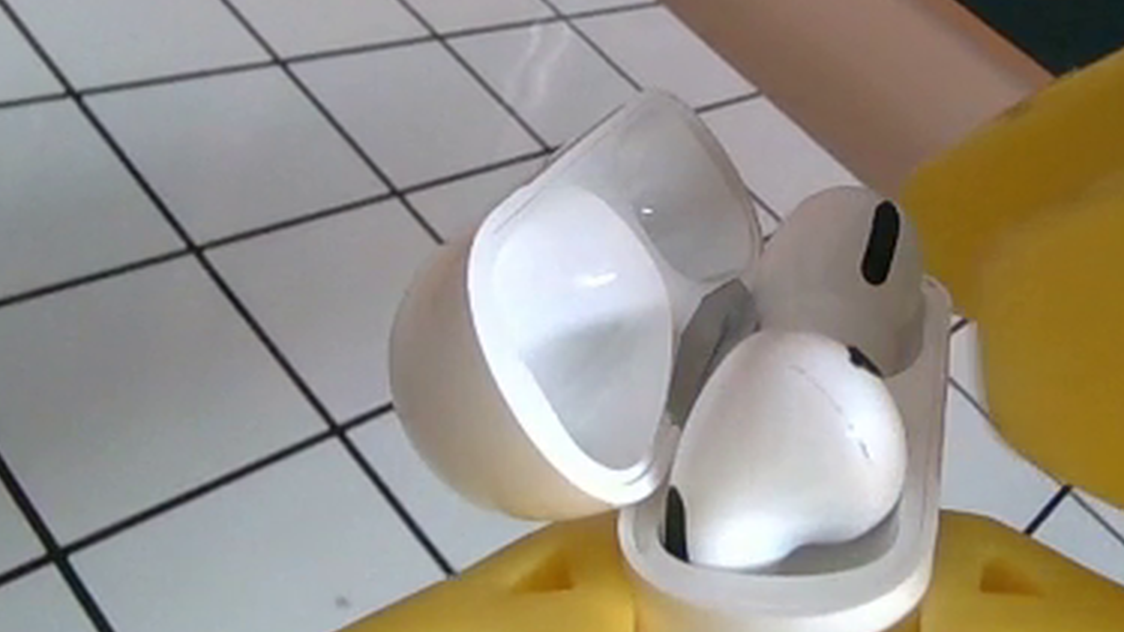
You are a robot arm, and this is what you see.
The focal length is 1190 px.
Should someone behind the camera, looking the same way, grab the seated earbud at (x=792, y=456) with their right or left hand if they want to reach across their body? Left.
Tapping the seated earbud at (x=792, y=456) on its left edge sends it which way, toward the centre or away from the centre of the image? Away from the centre.
